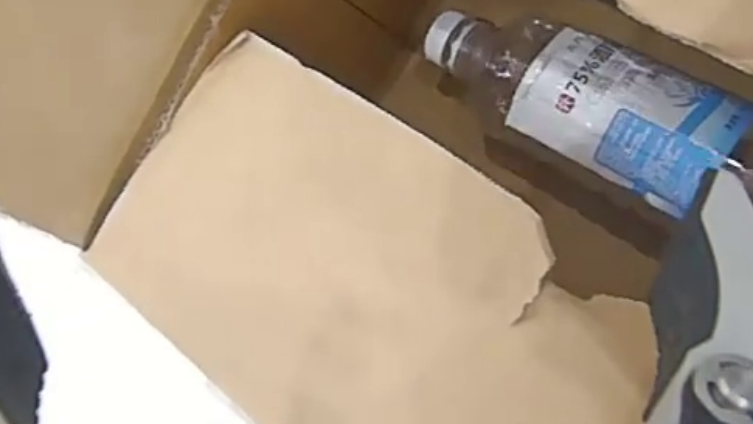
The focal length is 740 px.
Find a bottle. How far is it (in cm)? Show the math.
Location: (593, 101)
Endpoints: (592, 173), (644, 57)
Apparent size = sqrt((644 - 592)^2 + (173 - 57)^2) = 127 px
Real size ≈ 5.6 cm
Depth = focal length * real size / apparent size = 740 * 5.6 / 127 = 32.6 cm
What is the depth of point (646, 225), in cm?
35.7
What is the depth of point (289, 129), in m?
0.289
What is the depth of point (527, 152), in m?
0.383
